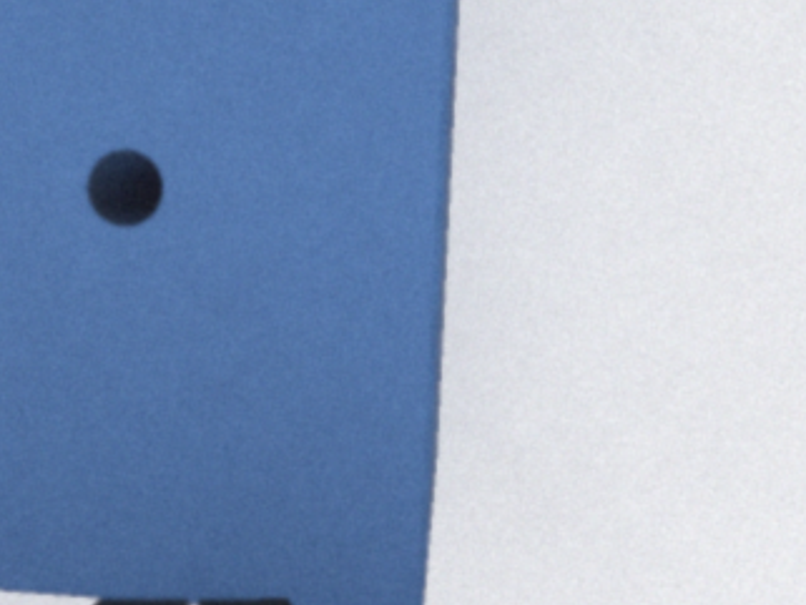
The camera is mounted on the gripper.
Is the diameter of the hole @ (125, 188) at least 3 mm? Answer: Yep
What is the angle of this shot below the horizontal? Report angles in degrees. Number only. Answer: 84
